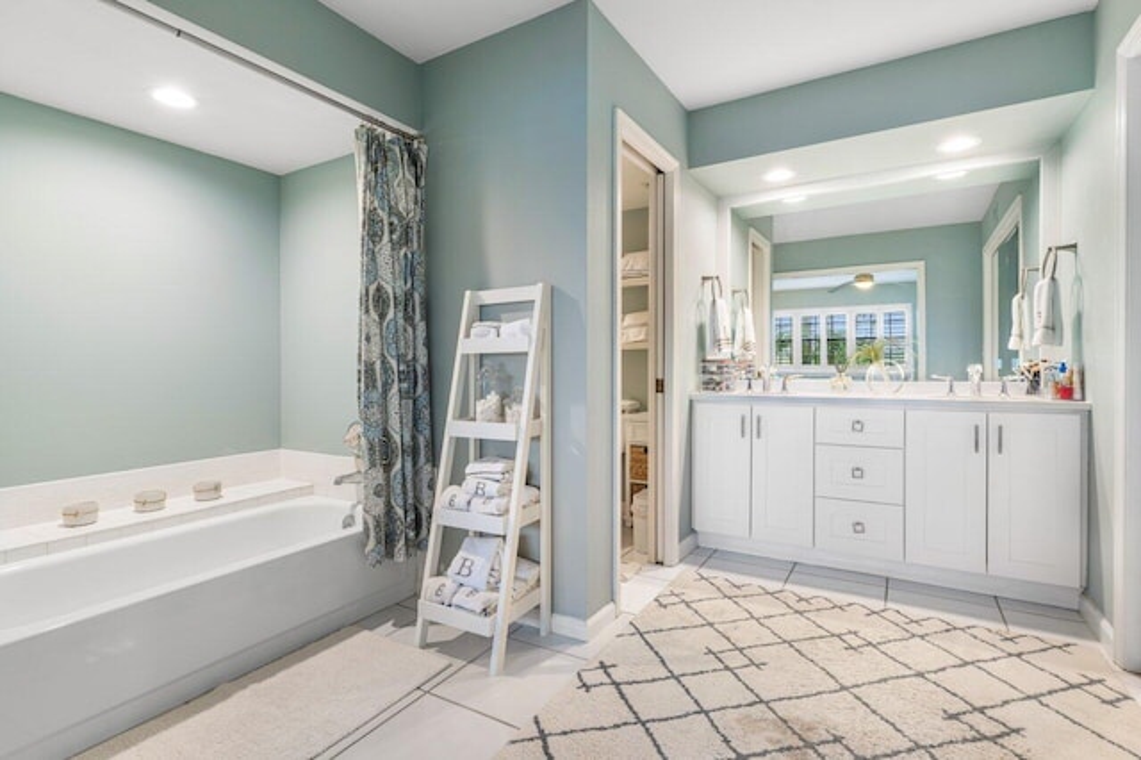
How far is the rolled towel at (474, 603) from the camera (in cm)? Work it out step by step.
Edges: (452, 597), (497, 605)
True span ≈ 17.6 cm
Span in pixels = √((497 - 452)² + (605 - 597)²) = 46 px
Focal length ≈ 550 px
Distance = focal length × true span / span in pixels = 550 × 17.6 / 46 = 210.4 cm
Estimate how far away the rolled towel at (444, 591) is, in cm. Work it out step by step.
Edges: (427, 583), (455, 596)
True span ≈ 12.4 cm
Span in pixels = √((455 - 427)² + (596 - 583)²) = 31 px
Distance = focal length × true span / span in pixels = 550 × 12.4 / 31 = 220.0 cm
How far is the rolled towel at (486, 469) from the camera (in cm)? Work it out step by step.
Edges: (467, 465), (513, 470)
True span ≈ 19.3 cm
Span in pixels = √((513 - 467)² + (470 - 465)²) = 46 px
Distance = focal length × true span / span in pixels = 550 × 19.3 / 46 = 230.8 cm
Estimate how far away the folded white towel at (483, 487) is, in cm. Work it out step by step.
Edges: (461, 484), (510, 489)
True span ≈ 19.7 cm
Span in pixels = √((510 - 461)² + (489 - 484)²) = 49 px
Distance = focal length × true span / span in pixels = 550 × 19.7 / 49 = 221.1 cm
